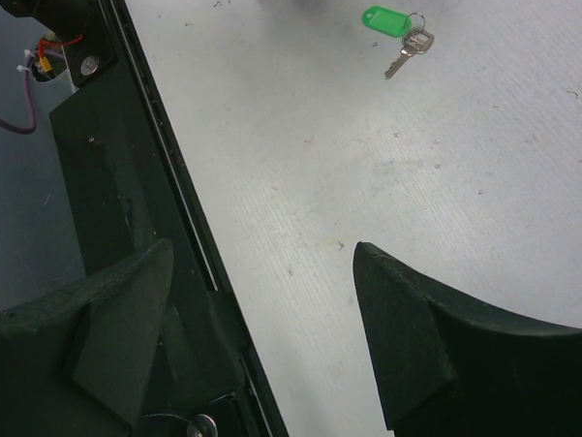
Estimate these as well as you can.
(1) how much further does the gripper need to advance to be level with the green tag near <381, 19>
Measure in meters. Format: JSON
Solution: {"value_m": 0.279}
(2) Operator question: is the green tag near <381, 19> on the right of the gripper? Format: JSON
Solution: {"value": true}
